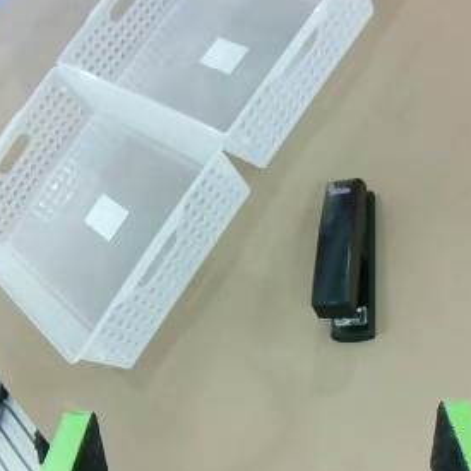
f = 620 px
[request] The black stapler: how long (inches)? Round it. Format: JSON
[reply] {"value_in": 5}
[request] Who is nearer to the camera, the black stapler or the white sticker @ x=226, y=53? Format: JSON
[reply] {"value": "black stapler"}
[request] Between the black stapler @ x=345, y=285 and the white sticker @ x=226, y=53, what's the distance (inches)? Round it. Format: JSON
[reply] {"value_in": 13}
